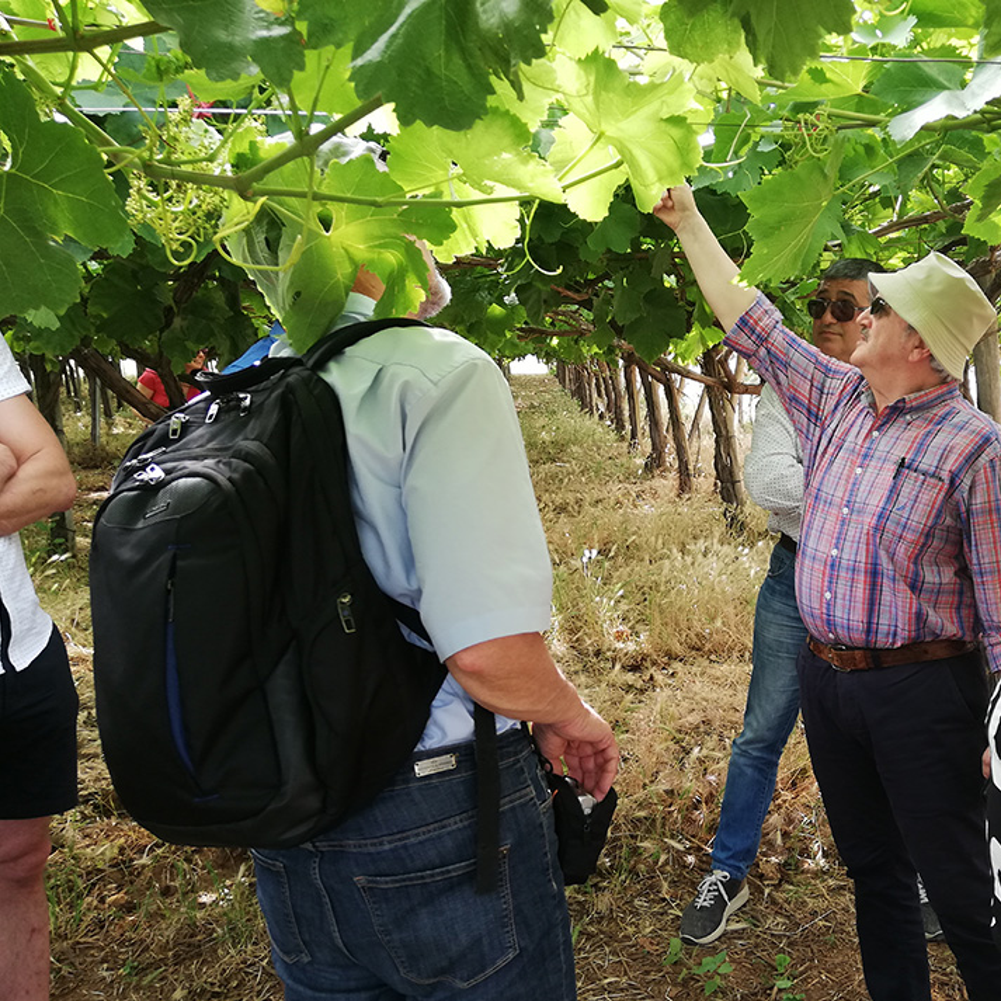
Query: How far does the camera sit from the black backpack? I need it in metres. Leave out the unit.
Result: 1.38
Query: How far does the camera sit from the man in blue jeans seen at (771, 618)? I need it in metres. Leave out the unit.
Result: 2.78
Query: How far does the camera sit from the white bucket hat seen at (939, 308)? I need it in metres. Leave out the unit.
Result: 2.14
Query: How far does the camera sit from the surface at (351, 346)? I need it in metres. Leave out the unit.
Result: 1.51
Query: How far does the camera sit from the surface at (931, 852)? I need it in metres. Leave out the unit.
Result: 2.07
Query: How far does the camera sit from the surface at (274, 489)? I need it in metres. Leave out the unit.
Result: 1.41
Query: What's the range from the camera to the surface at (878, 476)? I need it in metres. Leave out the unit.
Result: 2.14
